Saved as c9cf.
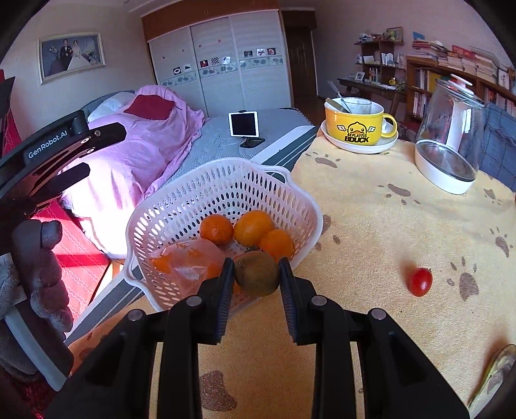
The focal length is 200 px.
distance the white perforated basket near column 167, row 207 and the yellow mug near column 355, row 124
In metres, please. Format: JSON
{"value_m": 0.349}
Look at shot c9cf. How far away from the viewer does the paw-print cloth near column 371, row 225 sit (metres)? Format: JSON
{"value_m": 0.220}
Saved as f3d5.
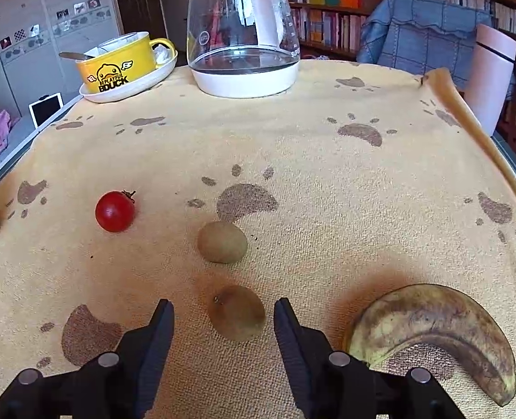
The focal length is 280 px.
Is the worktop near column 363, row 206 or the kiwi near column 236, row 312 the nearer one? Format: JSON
{"value": "kiwi"}
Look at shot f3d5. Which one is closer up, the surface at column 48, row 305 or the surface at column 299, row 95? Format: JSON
{"value": "surface at column 48, row 305"}
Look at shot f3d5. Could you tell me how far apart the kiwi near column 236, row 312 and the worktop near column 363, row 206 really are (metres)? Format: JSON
{"value_m": 0.125}
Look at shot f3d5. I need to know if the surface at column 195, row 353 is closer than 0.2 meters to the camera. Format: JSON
{"value": true}
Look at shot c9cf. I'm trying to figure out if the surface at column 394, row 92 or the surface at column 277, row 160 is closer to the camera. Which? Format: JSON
{"value": "surface at column 277, row 160"}
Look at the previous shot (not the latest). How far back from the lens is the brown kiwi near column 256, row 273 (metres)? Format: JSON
{"value_m": 0.108}
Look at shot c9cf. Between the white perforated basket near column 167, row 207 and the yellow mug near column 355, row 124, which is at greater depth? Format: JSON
{"value": "yellow mug"}
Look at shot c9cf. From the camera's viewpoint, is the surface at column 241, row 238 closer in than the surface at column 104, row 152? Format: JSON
{"value": true}
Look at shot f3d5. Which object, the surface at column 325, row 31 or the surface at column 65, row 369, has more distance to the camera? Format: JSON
{"value": "surface at column 325, row 31"}
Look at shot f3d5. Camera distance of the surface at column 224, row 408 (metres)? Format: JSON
{"value_m": 0.107}
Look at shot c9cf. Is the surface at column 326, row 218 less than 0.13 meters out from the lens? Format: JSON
{"value": false}
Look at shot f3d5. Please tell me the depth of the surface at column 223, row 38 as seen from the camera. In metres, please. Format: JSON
{"value_m": 0.297}
